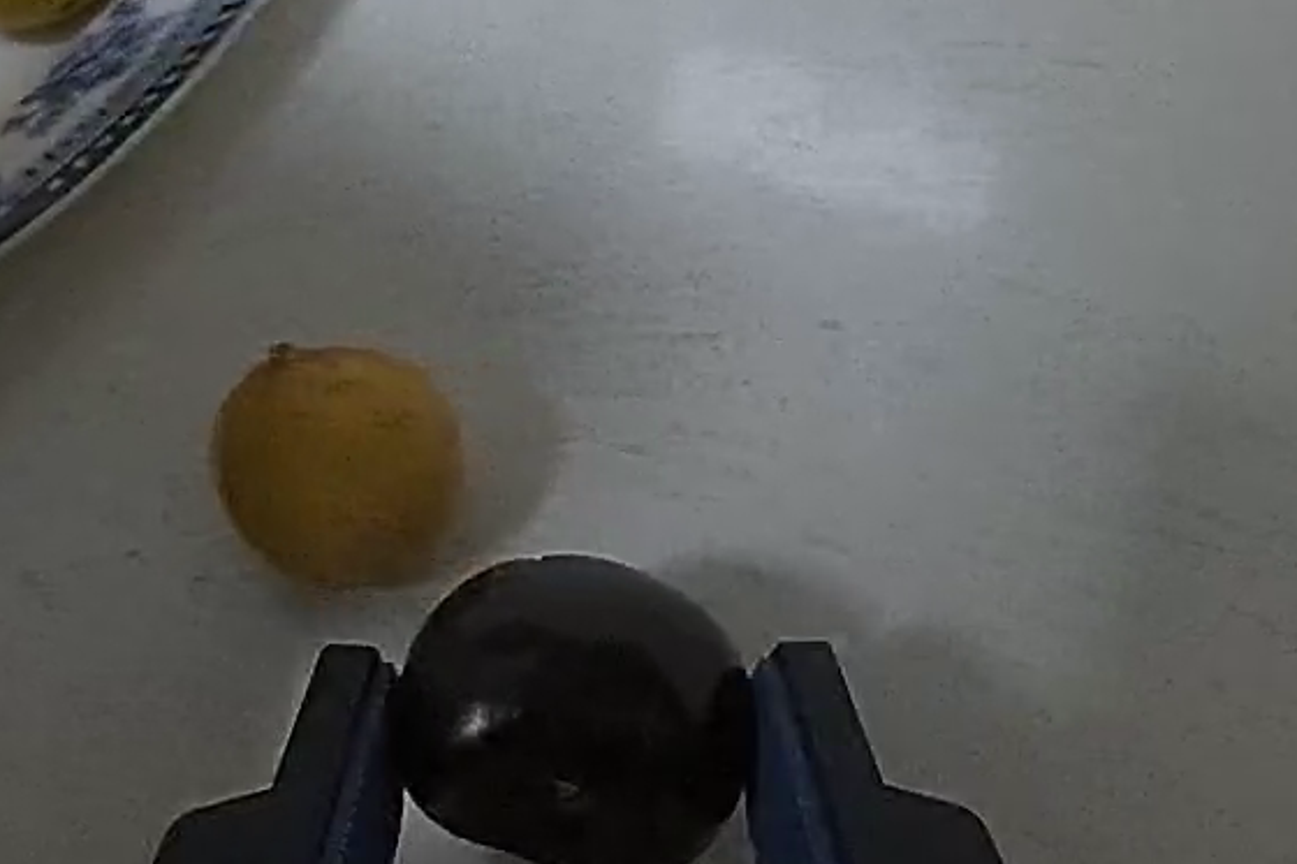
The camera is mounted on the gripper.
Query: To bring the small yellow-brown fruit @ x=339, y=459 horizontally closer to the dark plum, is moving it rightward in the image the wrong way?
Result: No
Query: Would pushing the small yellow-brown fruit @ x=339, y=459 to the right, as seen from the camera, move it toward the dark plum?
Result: Yes
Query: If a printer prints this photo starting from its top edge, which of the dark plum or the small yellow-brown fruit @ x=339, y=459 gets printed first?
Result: The small yellow-brown fruit
